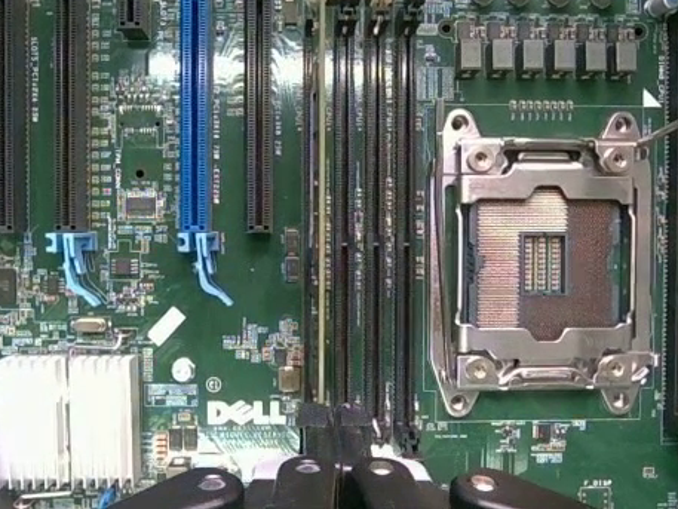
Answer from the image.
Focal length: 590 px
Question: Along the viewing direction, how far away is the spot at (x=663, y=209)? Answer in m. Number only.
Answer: 0.207

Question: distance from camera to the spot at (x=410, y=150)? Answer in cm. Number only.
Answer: 19.5

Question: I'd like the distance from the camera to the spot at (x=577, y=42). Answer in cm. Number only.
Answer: 20.1

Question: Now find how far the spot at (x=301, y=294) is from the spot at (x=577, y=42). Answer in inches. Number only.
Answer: 5.0

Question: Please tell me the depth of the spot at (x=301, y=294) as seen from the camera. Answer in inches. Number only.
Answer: 7.7

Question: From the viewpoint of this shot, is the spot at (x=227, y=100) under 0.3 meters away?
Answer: yes

